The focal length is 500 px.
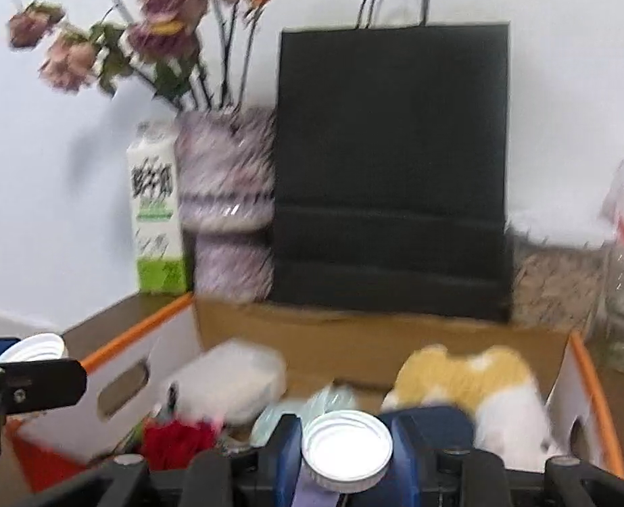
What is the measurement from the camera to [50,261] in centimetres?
91.5

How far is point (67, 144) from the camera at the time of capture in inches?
32.65

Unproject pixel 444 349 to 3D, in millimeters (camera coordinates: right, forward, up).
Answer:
(103, 376, -74)

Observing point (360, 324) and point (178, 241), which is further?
point (178, 241)

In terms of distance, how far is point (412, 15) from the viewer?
57.2 cm

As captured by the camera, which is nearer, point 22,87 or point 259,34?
point 259,34

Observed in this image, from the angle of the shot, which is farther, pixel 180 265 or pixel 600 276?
pixel 180 265

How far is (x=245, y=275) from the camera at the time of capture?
0.626 metres

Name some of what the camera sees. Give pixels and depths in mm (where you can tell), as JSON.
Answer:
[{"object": "smaller white cap", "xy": [346, 446], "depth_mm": 130}, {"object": "clear plastic case", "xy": [228, 375]}, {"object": "yellow-and-white plush toy", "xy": [471, 382], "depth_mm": 327}, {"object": "milk carton", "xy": [157, 220], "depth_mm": 661}, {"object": "black paper bag", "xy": [393, 165], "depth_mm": 514}]

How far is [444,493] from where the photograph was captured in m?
0.087

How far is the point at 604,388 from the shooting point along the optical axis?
0.393 meters

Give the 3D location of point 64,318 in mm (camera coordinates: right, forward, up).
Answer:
(-509, 938, -122)

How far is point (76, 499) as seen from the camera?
0.241ft

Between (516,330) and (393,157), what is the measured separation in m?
0.232

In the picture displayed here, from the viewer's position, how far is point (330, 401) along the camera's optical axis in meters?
0.286

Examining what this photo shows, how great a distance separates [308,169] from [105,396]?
1.068 feet

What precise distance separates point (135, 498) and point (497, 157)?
462 millimetres

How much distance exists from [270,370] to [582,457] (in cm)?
23.7
